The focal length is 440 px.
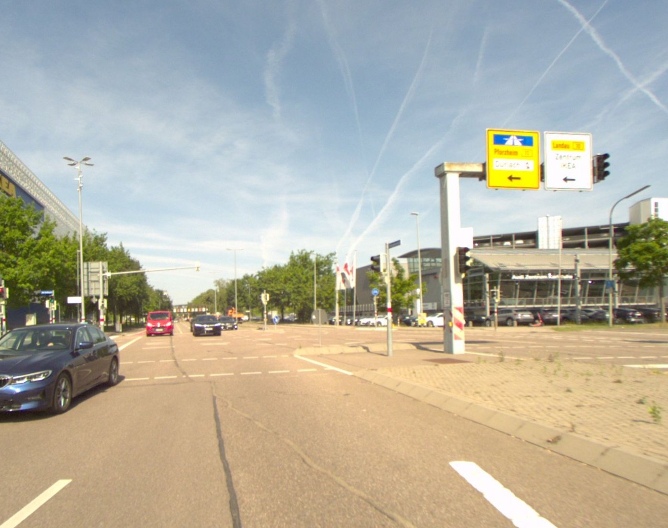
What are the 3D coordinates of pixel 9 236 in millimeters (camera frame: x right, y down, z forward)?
(-32611, -3045, 39312)

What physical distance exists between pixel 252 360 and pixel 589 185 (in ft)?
39.4

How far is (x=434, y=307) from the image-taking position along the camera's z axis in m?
69.6

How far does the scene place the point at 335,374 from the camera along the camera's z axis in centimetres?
1091

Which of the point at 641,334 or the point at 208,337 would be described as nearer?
the point at 208,337

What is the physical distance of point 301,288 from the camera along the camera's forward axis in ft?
247

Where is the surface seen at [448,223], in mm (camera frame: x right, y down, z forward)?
(3270, -1152, 14464)

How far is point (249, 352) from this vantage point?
1746 cm

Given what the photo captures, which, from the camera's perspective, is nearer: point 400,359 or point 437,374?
point 437,374

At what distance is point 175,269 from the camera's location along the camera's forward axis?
117ft

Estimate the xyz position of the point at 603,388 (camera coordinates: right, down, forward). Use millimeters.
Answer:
(4313, 2101, 7978)

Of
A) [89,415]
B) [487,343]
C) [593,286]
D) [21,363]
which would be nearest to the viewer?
[21,363]

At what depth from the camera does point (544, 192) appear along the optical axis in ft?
50.7

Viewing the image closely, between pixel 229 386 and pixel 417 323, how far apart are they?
119 ft

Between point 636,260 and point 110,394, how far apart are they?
37.5 meters

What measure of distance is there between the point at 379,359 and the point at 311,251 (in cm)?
6553

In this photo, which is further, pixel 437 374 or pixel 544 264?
pixel 544 264

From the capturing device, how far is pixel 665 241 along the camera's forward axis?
117 ft

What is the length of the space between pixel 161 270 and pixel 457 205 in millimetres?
27605

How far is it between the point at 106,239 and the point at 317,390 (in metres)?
53.7

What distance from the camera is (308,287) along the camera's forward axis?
69.6 meters

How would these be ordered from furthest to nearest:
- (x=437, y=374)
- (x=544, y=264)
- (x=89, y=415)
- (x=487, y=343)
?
(x=544, y=264)
(x=487, y=343)
(x=437, y=374)
(x=89, y=415)

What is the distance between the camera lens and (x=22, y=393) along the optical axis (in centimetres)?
540
